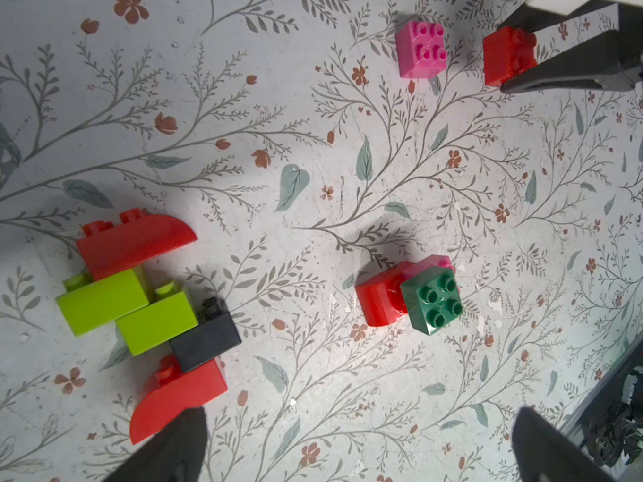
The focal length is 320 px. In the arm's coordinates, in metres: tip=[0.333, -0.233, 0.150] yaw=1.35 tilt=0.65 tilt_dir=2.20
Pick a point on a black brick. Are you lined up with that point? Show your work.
Black brick: at (205, 338)
Where the gripper would land if lowered vertically: (267, 323)
Offset right in the image ~ -0.039 m
Offset up in the image ~ 0.003 m
Image right, in the arm's axes = (cos(yaw), sin(yaw)) = (cos(1.35), sin(1.35)) = (0.219, 0.976)
Image up, in the arm's axes = (-sin(yaw), cos(yaw)) = (-0.976, 0.219)
Move = offset right * image right + offset up * image up = -0.039 * (0.219, 0.976) + 0.003 * (-0.976, 0.219) = (-0.011, -0.037) m
Target = tip + move = (0.333, -0.233) + (-0.011, -0.037) = (0.322, -0.270) m
Distance to move = sqrt((-0.011)**2 + (-0.037)**2) = 0.039 m
Lined up (within 0.02 m)? 0.039 >= 0.02, so no
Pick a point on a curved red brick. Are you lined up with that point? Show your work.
Curved red brick: at (133, 245)
Where the gripper would land if lowered vertically: (267, 323)
Offset right in the image ~ -0.070 m
Offset up in the image ~ 0.049 m
Image right, in the arm's axes = (cos(yaw), sin(yaw)) = (cos(1.35), sin(1.35)) = (0.219, 0.976)
Image up, in the arm's axes = (-sin(yaw), cos(yaw)) = (-0.976, 0.219)
Move = offset right * image right + offset up * image up = -0.070 * (0.219, 0.976) + 0.049 * (-0.976, 0.219) = (-0.063, -0.058) m
Target = tip + move = (0.333, -0.233) + (-0.063, -0.058) = (0.270, -0.291) m
Distance to move = sqrt((-0.063)**2 + (-0.058)**2) = 0.086 m
Lined up (within 0.02 m)? 0.086 >= 0.02, so no
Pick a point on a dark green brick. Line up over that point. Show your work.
Dark green brick: at (431, 299)
Where the gripper would land if lowered vertically: (267, 323)
Offset right in the image ~ 0.091 m
Offset up in the image ~ 0.016 m
Image right, in the arm's axes = (cos(yaw), sin(yaw)) = (cos(1.35), sin(1.35)) = (0.219, 0.976)
Image up, in the arm's axes = (-sin(yaw), cos(yaw)) = (-0.976, 0.219)
Move = offset right * image right + offset up * image up = 0.091 * (0.219, 0.976) + 0.016 * (-0.976, 0.219) = (0.004, 0.092) m
Target = tip + move = (0.333, -0.233) + (0.004, 0.092) = (0.337, -0.141) m
Distance to move = sqrt(0.004**2 + 0.092**2) = 0.092 m
Lined up before the move (within 0.02 m)? 0.092 >= 0.02, so no
